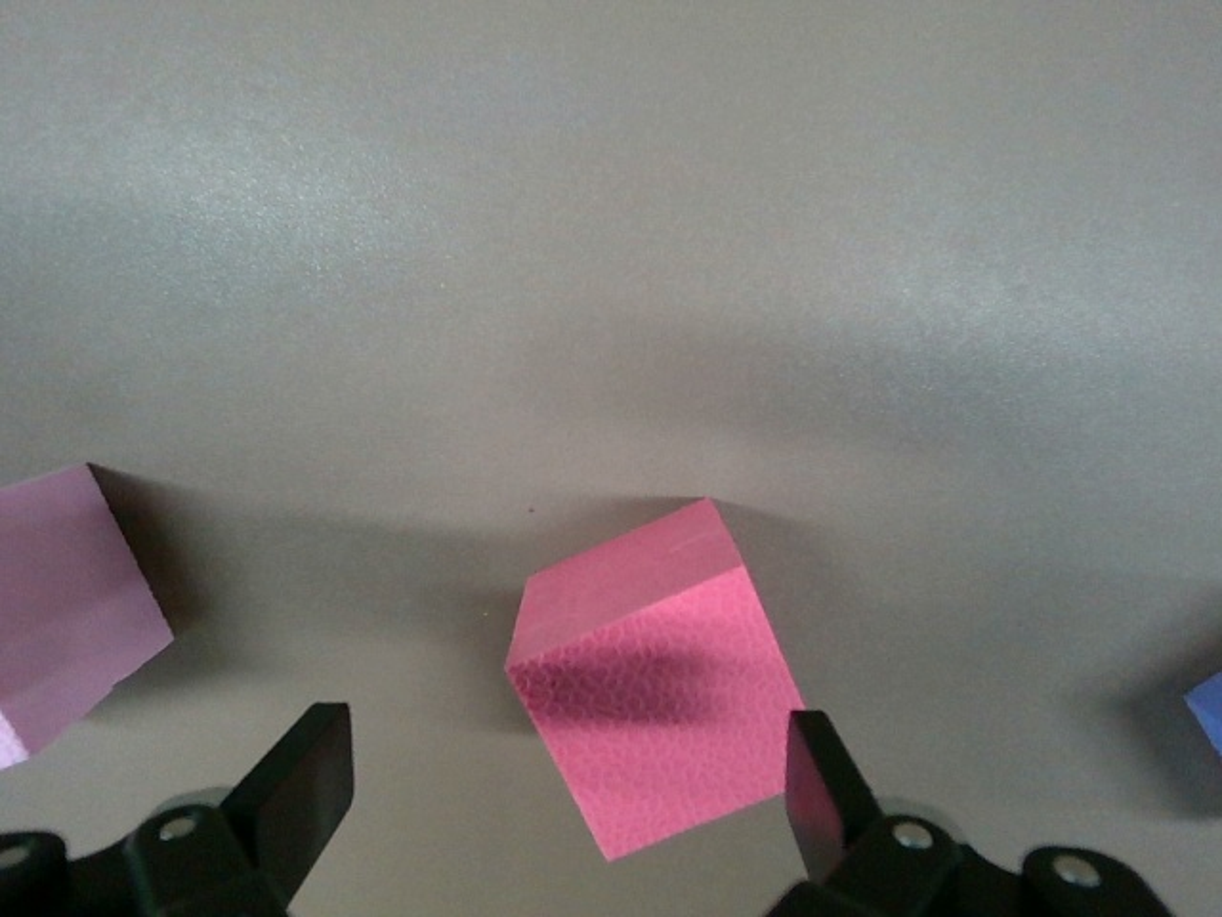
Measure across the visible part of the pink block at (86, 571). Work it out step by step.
Actual size ≈ 7.1 cm
Edges: (86, 467), (86, 713)
Size in the image = 713 - 467 = 246 px
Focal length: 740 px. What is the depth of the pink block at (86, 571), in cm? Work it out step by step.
Distance = focal length · actual size / size in the image = 740 · 7.1 / 246 = 21.4 cm
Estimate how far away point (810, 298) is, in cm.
21.3
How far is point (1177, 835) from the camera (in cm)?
25.7
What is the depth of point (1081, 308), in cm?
21.6
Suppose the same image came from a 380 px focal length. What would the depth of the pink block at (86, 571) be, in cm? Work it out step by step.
Distance = focal length · actual size / size in the image = 380 · 7.1 / 246 = 11.0 cm
